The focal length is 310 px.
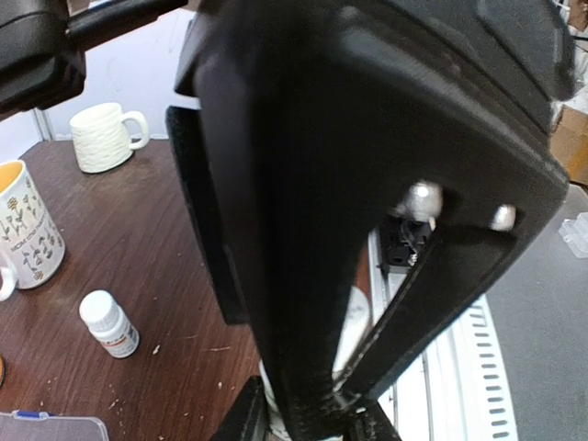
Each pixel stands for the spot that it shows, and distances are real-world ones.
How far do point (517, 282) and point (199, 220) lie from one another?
1.189ft

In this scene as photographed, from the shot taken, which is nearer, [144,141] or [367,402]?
[367,402]

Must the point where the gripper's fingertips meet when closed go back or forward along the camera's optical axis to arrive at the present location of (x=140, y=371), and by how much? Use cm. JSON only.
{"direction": "forward", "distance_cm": 12.0}

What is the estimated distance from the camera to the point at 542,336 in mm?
248

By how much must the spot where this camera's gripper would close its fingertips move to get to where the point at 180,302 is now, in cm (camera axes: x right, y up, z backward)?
(-11.5, -1.5, -17.5)

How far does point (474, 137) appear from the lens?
3.1 cm

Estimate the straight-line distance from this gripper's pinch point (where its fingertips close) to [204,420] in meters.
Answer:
0.152

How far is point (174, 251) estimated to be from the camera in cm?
31.3

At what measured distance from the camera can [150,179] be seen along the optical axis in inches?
16.13

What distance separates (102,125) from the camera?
38.0cm

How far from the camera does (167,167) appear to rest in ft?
1.423

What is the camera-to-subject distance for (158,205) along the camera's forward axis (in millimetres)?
368

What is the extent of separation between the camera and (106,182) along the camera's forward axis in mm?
401

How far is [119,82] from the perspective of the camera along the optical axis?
1.613 feet

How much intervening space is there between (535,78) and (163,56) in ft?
1.928

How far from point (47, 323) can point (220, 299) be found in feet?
0.882

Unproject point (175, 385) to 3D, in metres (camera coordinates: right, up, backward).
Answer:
(-0.101, -0.123, -0.210)

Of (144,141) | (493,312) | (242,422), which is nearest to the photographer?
(242,422)

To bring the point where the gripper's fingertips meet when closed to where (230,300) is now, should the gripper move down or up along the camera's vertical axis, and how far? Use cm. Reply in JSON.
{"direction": "up", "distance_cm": 2.9}

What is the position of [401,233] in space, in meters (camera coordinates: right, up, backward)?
(0.113, -0.004, -0.345)

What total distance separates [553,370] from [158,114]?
72.3 cm

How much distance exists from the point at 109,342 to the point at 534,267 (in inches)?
18.43

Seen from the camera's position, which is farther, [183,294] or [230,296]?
[183,294]

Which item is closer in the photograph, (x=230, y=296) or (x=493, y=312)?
(x=230, y=296)

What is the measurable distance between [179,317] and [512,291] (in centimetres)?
35.2

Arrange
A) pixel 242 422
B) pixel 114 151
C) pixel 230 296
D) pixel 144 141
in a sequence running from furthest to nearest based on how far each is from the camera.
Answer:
pixel 144 141, pixel 114 151, pixel 230 296, pixel 242 422

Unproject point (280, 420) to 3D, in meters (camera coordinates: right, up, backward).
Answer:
(-0.006, -0.052, -0.074)
